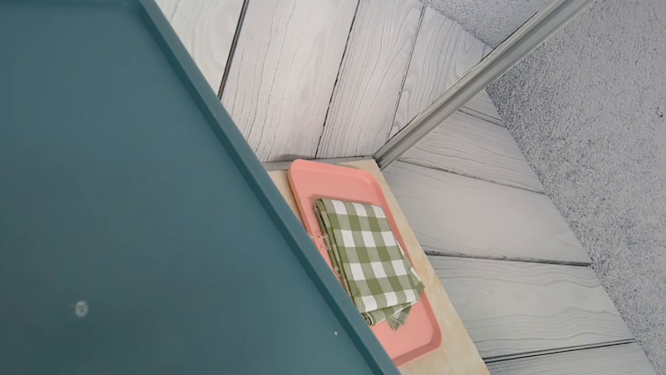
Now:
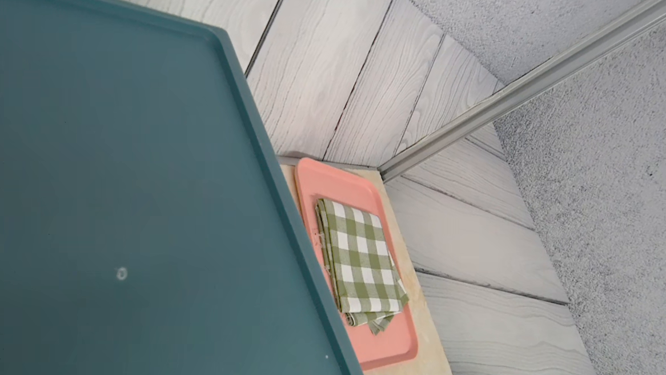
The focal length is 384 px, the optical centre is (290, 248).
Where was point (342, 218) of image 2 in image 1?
[344, 215]
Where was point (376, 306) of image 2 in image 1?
[392, 300]
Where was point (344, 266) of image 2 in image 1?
[353, 265]
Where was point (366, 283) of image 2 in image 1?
[378, 278]
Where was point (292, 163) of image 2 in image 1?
[284, 167]
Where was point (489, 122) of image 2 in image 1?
[482, 89]
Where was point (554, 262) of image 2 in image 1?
[571, 223]
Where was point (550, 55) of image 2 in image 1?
[537, 9]
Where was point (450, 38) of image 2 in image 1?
[431, 9]
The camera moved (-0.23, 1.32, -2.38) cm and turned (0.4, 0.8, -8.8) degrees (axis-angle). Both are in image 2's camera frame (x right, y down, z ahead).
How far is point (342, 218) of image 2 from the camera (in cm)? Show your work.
In image 1: (344, 215)
Lens distortion: small
Corrected for the turn = (344, 215) rotated by (-0.4, -0.8, 8.8) degrees = (343, 226)
Disparity in y = 226 - 218 = 8 px, too small to triangulate
Depth by eye ~ 58.3 cm
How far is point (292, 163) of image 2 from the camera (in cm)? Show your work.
In image 1: (284, 167)
Lens distortion: small
Corrected for the turn = (284, 167) rotated by (-0.4, -0.8, 8.8) degrees = (291, 169)
Disparity in y = 169 - 163 = 6 px, too small to triangulate
Depth by eye ~ 59.2 cm
